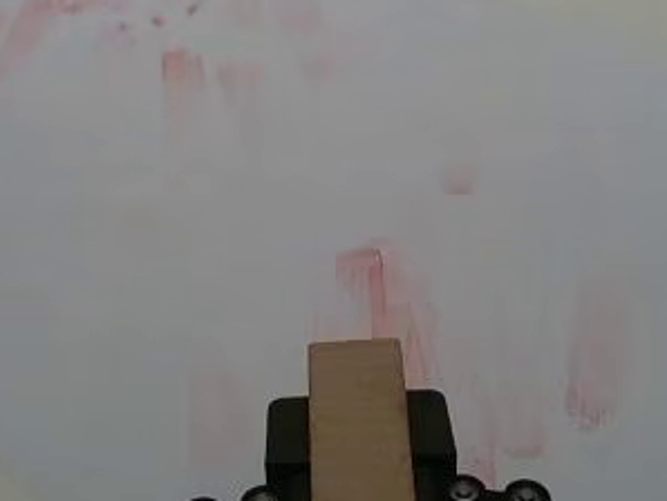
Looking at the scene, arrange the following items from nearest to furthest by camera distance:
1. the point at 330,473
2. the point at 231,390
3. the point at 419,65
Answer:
the point at 330,473 → the point at 231,390 → the point at 419,65

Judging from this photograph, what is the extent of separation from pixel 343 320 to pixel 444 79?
0.291 ft

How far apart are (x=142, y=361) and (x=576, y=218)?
118 mm

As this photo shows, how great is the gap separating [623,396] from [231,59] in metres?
0.150

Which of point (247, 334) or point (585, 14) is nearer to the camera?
point (247, 334)

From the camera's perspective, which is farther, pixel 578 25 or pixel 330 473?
pixel 578 25

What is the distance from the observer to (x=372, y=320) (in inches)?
8.58

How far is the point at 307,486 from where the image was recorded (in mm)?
151

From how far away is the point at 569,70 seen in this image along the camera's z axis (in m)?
0.266

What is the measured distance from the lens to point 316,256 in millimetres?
228

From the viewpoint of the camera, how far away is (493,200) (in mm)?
238

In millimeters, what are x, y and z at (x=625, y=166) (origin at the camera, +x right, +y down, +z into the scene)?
(82, -24, 244)

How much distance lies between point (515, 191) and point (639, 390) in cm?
6.2

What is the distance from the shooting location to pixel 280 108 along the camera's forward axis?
0.257m

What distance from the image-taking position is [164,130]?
252mm

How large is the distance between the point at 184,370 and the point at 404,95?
106 mm

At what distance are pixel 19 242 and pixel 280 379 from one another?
0.080 metres

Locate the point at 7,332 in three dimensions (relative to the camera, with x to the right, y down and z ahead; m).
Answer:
(-0.080, 0.020, 0.217)

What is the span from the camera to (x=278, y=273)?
22.6cm

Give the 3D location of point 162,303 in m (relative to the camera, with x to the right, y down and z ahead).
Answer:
(-0.043, 0.013, 0.221)

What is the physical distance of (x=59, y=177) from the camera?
0.243 metres

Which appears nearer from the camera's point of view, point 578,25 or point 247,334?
point 247,334

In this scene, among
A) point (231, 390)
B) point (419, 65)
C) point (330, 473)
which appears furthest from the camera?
point (419, 65)
